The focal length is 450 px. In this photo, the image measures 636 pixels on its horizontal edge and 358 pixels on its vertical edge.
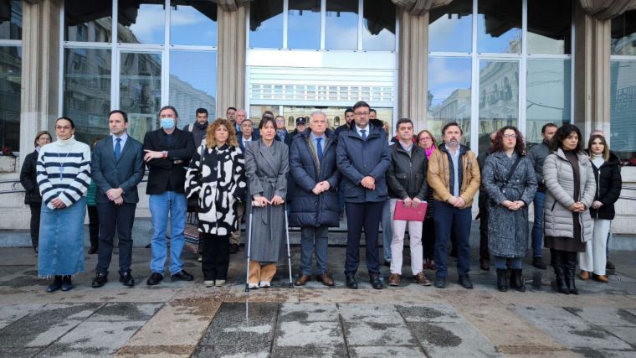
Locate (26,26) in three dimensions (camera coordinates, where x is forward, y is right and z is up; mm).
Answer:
(9211, -5952, 3108)

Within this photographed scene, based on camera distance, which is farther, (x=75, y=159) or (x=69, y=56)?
(x=69, y=56)

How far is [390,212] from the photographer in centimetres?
587

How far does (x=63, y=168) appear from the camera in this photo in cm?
518

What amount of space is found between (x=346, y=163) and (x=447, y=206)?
133 cm

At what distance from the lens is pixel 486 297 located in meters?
5.00

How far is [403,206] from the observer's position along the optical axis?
549 centimetres

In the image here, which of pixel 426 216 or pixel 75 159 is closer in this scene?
pixel 75 159

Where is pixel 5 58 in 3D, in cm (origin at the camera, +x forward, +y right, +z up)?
(966, -669, 258)

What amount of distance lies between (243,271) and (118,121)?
2486 millimetres

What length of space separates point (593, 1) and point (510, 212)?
6.87 meters

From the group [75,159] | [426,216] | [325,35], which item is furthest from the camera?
[325,35]

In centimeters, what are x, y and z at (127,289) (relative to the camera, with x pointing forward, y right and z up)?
(519, -219, -127)

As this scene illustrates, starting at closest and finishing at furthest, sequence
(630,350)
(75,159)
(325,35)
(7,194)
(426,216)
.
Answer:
1. (630,350)
2. (75,159)
3. (426,216)
4. (7,194)
5. (325,35)

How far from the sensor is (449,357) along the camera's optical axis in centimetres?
329

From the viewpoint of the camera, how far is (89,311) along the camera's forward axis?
432 cm

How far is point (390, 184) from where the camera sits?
5594 mm

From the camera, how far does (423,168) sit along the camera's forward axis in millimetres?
5637

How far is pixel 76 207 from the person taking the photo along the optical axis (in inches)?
208

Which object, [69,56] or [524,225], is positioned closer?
[524,225]

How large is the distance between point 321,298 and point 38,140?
17.1 feet

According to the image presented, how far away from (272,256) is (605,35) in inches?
358

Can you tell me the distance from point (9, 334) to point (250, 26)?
26.8ft
